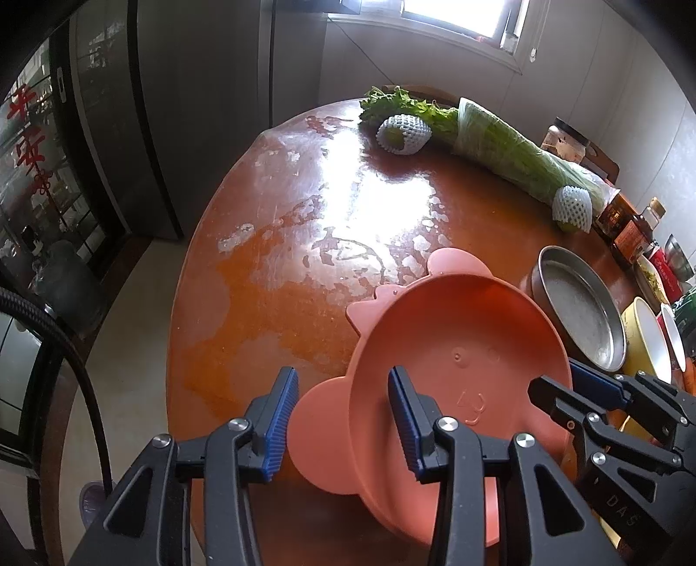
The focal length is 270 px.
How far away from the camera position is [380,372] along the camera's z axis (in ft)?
0.412

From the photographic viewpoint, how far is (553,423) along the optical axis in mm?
110

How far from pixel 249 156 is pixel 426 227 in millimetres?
202

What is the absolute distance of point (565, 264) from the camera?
213 mm

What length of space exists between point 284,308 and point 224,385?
57 millimetres

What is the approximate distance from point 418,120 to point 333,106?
20.3 cm

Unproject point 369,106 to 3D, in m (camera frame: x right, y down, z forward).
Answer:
(0.033, -0.266, 0.287)

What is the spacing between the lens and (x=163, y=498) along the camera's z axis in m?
0.042

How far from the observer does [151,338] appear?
2.838 feet

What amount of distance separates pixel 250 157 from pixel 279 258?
0.160 meters

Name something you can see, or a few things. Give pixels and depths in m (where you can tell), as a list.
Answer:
- window [452,17]
- glossy table [260,270]: 0.167 m

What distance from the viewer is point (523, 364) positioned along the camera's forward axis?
141 millimetres

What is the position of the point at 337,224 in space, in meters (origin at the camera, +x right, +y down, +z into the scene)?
(-0.006, -0.061, 0.199)

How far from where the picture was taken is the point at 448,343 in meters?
0.147

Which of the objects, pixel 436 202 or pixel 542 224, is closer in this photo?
pixel 436 202

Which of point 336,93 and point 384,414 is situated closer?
point 384,414

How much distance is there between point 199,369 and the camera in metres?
0.126

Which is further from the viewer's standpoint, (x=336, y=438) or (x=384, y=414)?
(x=384, y=414)
